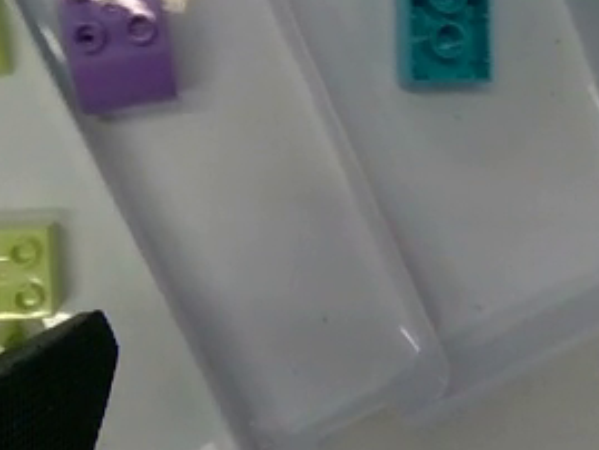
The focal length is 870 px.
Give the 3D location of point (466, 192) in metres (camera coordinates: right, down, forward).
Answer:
(0.067, -0.013, 0.343)

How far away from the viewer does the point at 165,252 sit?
33.3 centimetres

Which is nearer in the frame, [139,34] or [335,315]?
[139,34]

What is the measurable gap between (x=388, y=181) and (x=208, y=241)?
0.07m

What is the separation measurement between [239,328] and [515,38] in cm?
15.6

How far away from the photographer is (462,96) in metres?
0.34

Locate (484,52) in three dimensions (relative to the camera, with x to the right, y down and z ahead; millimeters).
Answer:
(69, -64, 318)

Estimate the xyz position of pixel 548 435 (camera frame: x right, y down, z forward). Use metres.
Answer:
(0.107, 0.090, 0.363)

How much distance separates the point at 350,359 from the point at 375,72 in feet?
0.37

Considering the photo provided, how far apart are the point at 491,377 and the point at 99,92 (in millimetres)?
168

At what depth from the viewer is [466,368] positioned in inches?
12.93

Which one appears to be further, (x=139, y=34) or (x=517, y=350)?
(x=517, y=350)

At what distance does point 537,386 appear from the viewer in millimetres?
360

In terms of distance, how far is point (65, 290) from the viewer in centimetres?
33.0

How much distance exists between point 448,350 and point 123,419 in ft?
0.42

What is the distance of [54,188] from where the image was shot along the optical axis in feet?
1.07

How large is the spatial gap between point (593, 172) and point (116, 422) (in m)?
0.21

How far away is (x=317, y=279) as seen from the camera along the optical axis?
0.34m

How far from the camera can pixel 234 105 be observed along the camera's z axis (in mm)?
328

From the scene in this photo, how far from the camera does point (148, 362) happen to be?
338 millimetres
